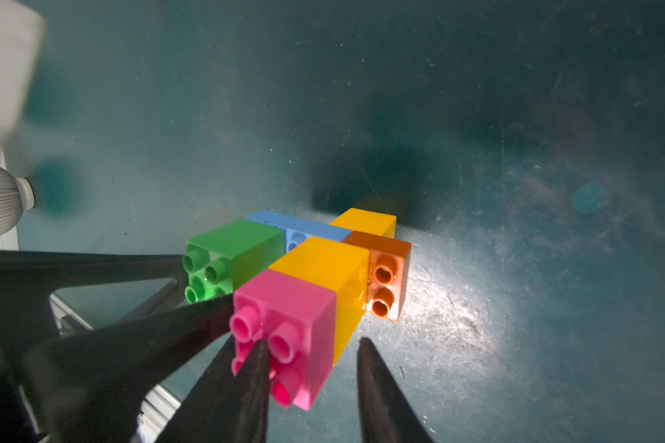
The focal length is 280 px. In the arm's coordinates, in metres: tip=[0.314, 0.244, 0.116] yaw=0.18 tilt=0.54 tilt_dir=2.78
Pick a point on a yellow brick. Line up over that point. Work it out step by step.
Yellow brick: pixel (357, 219)
Going straight down, the gripper lands at: (305, 358)
Offset right in the picture ≈ -0.009 m (measured parallel to the ground, though from here the point appears right of the landing spot)
Offset up in the picture ≈ 0.024 m
Picture right, in the arm's axes = (cos(yaw), sin(yaw)) = (cos(0.18), sin(0.18)) = (0.984, 0.179)
Picture up, in the arm's axes = (-sin(yaw), cos(yaw)) = (-0.179, 0.984)
Move = offset right * picture right + offset up * picture up = -0.009 * (0.984, 0.179) + 0.024 * (-0.179, 0.984) = (-0.013, 0.022) m
New position = tip + move = (0.314, 0.244) + (-0.013, 0.022) = (0.301, 0.266) m
Distance to move = sqrt((-0.013)^2 + 0.022^2) = 0.026 m
Lined up already (within 0.02 m)? 0.026 >= 0.02, so no
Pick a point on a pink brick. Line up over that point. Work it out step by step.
Pink brick: pixel (284, 313)
Going straight down, the gripper lands at: (305, 358)
Offset right in the picture ≈ -0.004 m
Offset up in the picture ≈ 0.019 m
Picture right, in the arm's axes = (cos(yaw), sin(yaw)) = (cos(0.18), sin(0.18)) = (0.984, 0.179)
Picture up, in the arm's axes = (-sin(yaw), cos(yaw)) = (-0.179, 0.984)
Move = offset right * picture right + offset up * picture up = -0.004 * (0.984, 0.179) + 0.019 * (-0.179, 0.984) = (-0.007, 0.018) m
New position = tip + move = (0.314, 0.244) + (-0.007, 0.018) = (0.307, 0.262) m
Distance to move = sqrt((-0.007)^2 + 0.018^2) = 0.019 m
Lined up already (within 0.02 m)? 0.019 < 0.02, so yes
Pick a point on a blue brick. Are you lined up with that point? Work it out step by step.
Blue brick: pixel (298, 228)
Going straight down, the gripper lands at: (305, 358)
Offset right in the picture ≈ -0.033 m
Offset up in the picture ≈ 0.023 m
Picture right, in the arm's axes = (cos(yaw), sin(yaw)) = (cos(0.18), sin(0.18)) = (0.984, 0.179)
Picture up, in the arm's axes = (-sin(yaw), cos(yaw)) = (-0.179, 0.984)
Move = offset right * picture right + offset up * picture up = -0.033 * (0.984, 0.179) + 0.023 * (-0.179, 0.984) = (-0.037, 0.017) m
New position = tip + move = (0.314, 0.244) + (-0.037, 0.017) = (0.277, 0.261) m
Distance to move = sqrt((-0.037)^2 + 0.017^2) = 0.041 m
Lined up (within 0.02 m)? 0.041 >= 0.02, so no
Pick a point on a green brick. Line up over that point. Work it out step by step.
Green brick: pixel (229, 254)
Going straight down, the gripper lands at: (305, 358)
Offset right in the picture ≈ -0.047 m
Offset up in the picture ≈ 0.020 m
Picture right, in the arm's axes = (cos(yaw), sin(yaw)) = (cos(0.18), sin(0.18)) = (0.984, 0.179)
Picture up, in the arm's axes = (-sin(yaw), cos(yaw)) = (-0.179, 0.984)
Move = offset right * picture right + offset up * picture up = -0.047 * (0.984, 0.179) + 0.020 * (-0.179, 0.984) = (-0.050, 0.011) m
New position = tip + move = (0.314, 0.244) + (-0.050, 0.011) = (0.264, 0.255) m
Distance to move = sqrt((-0.050)^2 + 0.011^2) = 0.051 m
Lined up already (within 0.02 m)? 0.051 >= 0.02, so no
